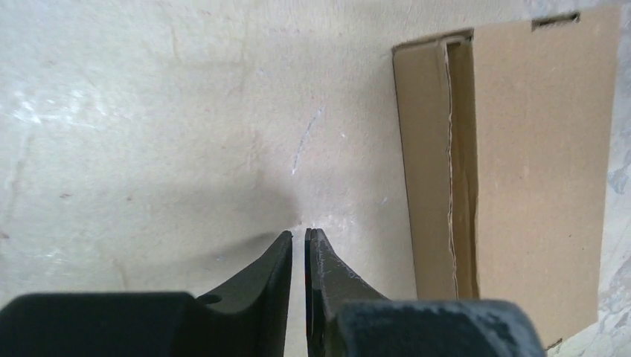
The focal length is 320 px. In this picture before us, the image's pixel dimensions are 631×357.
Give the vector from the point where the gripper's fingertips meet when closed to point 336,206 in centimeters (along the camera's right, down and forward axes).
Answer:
(1.6, -1.0, 2.3)

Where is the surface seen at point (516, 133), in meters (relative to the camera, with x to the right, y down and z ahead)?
(0.085, -0.020, 0.138)

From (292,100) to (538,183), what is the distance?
123 millimetres

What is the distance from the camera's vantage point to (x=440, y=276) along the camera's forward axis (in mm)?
176

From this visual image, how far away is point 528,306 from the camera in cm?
16.8

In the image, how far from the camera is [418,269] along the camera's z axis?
19.8 cm

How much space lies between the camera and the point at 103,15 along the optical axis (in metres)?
0.117

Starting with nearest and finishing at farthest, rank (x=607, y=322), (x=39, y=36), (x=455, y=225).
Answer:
(x=39, y=36)
(x=455, y=225)
(x=607, y=322)

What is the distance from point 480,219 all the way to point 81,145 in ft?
0.550

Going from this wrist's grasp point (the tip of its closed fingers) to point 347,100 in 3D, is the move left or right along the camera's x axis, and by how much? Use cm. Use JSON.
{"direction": "right", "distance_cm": 2.1}

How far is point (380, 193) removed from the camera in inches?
7.09

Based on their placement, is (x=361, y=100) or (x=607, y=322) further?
(x=607, y=322)

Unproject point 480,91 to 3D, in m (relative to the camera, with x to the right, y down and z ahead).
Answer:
(0.063, -0.034, 0.124)

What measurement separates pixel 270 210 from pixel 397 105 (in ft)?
0.281

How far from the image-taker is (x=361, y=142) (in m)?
0.168

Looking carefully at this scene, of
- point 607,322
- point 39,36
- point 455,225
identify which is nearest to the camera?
point 39,36

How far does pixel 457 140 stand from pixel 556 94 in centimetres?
5.2

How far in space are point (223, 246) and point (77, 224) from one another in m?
0.059

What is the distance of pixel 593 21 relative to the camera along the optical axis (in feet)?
0.457

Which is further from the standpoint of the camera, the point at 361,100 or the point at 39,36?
the point at 361,100

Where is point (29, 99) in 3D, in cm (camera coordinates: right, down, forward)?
(-10.5, -2.9, 11.4)

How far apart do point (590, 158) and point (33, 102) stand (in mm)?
247

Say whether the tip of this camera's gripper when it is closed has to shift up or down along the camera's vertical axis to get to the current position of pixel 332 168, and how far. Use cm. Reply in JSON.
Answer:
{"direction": "up", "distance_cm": 3.0}

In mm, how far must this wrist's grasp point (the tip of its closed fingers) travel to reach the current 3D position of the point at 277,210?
20

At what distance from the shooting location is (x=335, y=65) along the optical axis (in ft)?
0.505

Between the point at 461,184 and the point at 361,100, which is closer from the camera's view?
the point at 461,184

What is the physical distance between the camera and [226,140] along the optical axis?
0.469 feet
